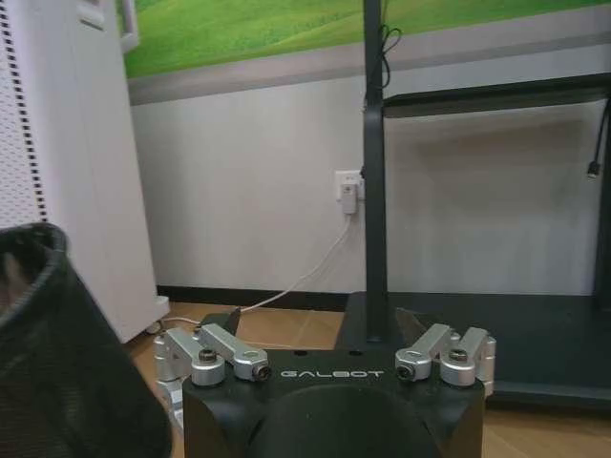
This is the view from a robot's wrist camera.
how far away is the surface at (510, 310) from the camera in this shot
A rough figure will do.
0.90 m
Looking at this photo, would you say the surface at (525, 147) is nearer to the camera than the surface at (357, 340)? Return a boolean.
False
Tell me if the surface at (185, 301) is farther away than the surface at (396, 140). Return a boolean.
True
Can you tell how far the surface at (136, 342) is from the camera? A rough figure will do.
1.05 m
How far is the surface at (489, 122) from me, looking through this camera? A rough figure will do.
0.94 m
